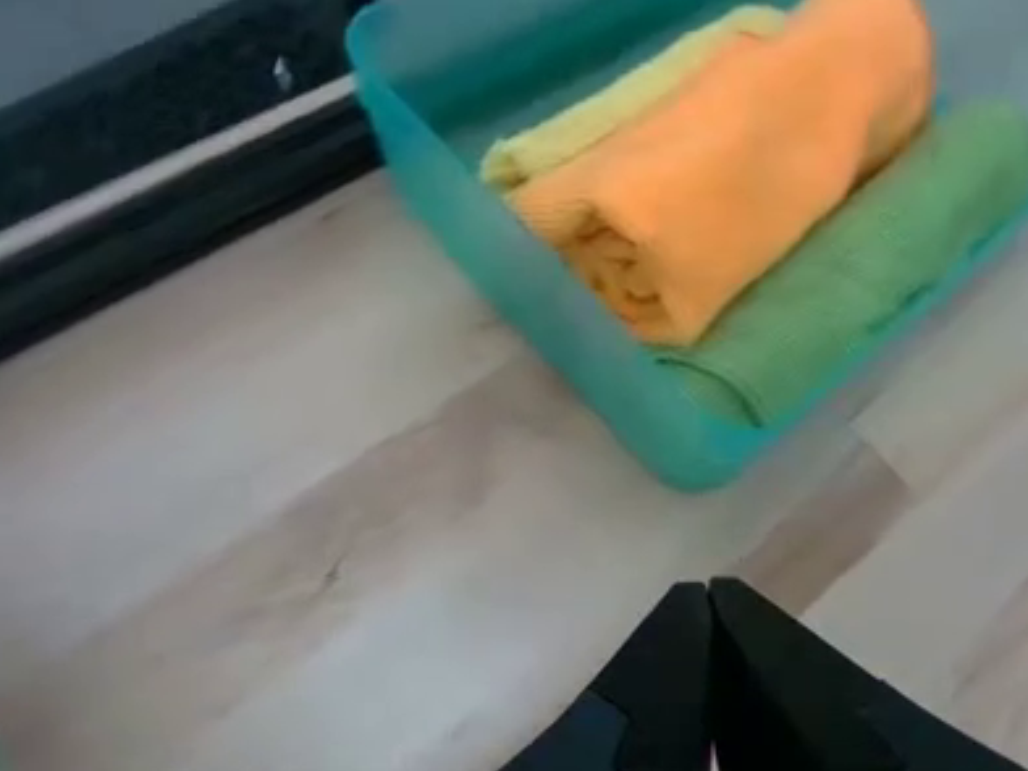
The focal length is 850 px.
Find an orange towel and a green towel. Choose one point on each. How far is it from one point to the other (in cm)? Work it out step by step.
Orange towel: pixel (696, 195), depth: about 24.2 cm
Green towel: pixel (958, 184), depth: about 29.1 cm
Gap across the image: about 9.6 cm
Depth gap = 29.1 - 24.2 = 4.9 cm
Straight-line distance = sqrt(gap across the image^2 + depth gap^2) = sqrt(9.6^2 + 4.9^2) = 10.8 cm
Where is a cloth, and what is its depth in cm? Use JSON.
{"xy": [531, 150], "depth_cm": 28.3}
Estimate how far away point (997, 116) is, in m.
0.30
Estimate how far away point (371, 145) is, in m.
0.32
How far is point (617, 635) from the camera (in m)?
0.27
